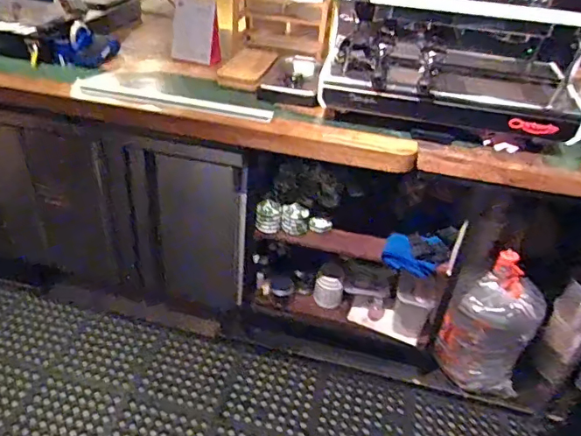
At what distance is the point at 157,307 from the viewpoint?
186.5 centimetres

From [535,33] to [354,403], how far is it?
1302mm

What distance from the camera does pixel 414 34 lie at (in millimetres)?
1428

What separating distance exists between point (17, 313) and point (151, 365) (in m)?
0.59

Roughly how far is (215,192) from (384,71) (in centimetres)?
68.0

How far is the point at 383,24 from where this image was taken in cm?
145.9

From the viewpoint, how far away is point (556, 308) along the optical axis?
70.64 inches

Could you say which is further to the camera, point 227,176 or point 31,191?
point 31,191

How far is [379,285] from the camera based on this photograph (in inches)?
71.55

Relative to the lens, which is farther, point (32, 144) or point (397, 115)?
point (32, 144)

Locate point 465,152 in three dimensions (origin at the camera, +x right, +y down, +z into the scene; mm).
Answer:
(492, -185, 1416)

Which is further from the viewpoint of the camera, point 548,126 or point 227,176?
point 227,176

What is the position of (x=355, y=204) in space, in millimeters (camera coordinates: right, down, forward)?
(227, -49, 1763)

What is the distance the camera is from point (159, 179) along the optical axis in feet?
5.46

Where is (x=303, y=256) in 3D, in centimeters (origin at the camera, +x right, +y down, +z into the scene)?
(4.5, 14.1, 187.7)

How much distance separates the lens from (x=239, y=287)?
1.82 meters

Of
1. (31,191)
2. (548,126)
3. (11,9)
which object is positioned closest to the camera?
(548,126)

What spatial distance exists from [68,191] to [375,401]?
1328 mm

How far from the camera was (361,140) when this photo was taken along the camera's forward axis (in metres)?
1.44

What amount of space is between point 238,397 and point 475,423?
2.689 feet

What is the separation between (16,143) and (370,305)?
1.41 m

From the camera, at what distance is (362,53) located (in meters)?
1.47

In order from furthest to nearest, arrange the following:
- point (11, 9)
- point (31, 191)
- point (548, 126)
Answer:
1. point (31, 191)
2. point (11, 9)
3. point (548, 126)
